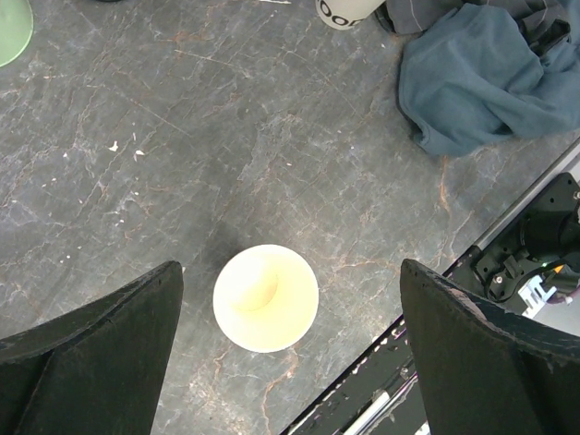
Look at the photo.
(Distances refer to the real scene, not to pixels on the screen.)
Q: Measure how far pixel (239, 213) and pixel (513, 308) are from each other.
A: 37.3 centimeters
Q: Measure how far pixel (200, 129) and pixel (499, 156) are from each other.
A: 38.2 centimeters
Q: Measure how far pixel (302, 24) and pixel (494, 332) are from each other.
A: 45.4 centimeters
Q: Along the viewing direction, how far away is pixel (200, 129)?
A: 42.9 centimeters
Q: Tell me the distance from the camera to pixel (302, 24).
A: 46.0 centimeters
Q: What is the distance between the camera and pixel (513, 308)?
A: 51.1 centimeters
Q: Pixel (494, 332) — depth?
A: 8.0 centimeters
